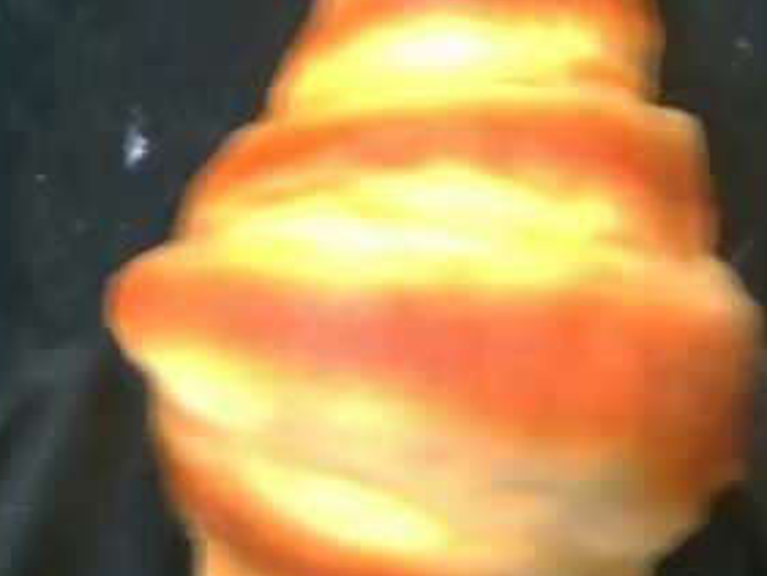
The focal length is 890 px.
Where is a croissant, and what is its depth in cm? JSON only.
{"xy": [435, 323], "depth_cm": 9.4}
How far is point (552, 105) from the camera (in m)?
0.098
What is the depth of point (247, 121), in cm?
13.2
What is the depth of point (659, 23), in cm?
12.6
